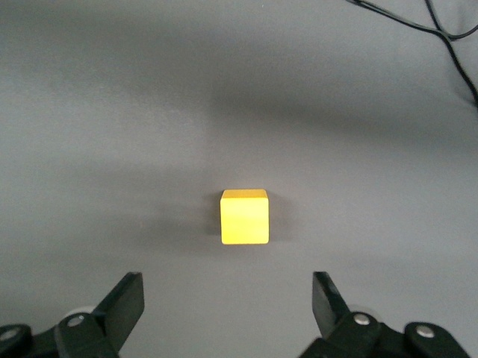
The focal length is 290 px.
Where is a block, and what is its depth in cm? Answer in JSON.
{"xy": [246, 217], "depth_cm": 30.0}
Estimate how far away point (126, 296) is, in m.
0.131
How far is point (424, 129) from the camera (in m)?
0.336
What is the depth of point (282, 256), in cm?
36.0
